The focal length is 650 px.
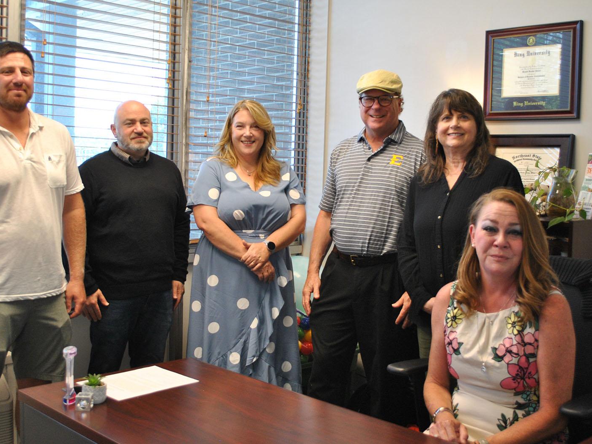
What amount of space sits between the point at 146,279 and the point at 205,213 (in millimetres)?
371

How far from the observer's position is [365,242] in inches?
102

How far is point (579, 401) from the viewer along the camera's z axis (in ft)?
5.59

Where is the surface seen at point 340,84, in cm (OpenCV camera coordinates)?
(29, -89, 420)

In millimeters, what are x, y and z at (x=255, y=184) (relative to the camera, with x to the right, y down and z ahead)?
(-177, -162, 2818)

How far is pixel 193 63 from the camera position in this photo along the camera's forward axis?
3.71 meters

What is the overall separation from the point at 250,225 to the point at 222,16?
162 cm

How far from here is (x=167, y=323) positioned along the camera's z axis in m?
2.84

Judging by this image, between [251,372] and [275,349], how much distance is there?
0.52 ft

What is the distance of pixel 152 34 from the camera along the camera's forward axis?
355 centimetres

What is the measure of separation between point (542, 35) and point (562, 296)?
6.15ft

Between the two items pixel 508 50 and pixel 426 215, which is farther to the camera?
pixel 508 50

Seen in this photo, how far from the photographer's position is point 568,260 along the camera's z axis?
2.02 m

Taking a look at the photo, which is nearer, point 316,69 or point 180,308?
point 180,308

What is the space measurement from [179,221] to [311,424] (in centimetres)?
158

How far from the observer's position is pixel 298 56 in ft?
14.1

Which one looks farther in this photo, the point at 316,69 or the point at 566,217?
the point at 316,69

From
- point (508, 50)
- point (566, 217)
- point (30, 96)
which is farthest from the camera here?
point (508, 50)

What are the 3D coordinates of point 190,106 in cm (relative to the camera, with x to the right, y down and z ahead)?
(-60, -65, 368)

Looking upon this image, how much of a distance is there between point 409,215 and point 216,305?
89 centimetres

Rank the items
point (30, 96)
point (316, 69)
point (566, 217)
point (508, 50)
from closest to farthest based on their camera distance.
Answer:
point (30, 96) < point (566, 217) < point (508, 50) < point (316, 69)

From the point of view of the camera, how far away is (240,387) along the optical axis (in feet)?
6.07

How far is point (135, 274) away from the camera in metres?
2.68
